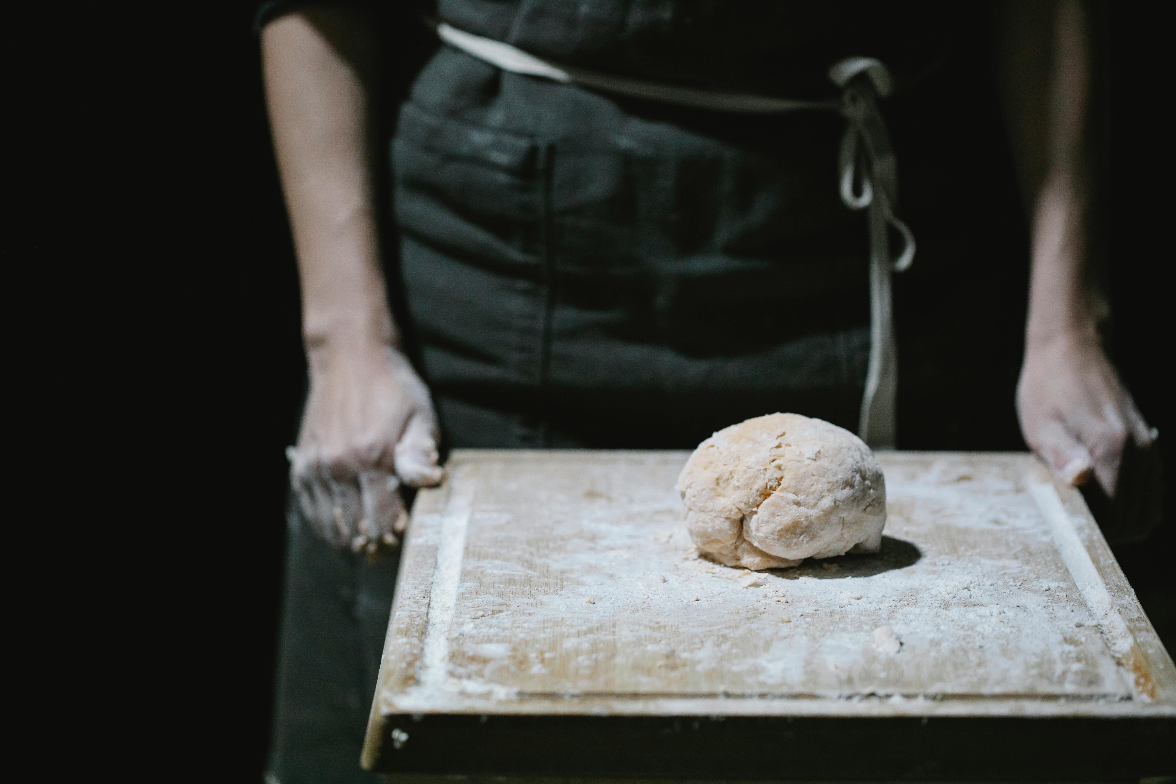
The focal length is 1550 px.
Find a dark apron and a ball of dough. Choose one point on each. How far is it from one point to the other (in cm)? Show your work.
Dark apron: pixel (622, 264), depth ≈ 121.0 cm
Ball of dough: pixel (783, 494), depth ≈ 96.9 cm
Offset across the image ≈ 18.9 cm
Depth offset = 121.0 - 96.9 = 24.1 cm
Total distance = sqrt(offset across the image^2 + depth offset^2) = sqrt(18.9^2 + 24.1^2) = 30.6 cm
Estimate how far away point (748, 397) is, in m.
1.23
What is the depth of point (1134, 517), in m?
1.13
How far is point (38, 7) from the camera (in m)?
1.30
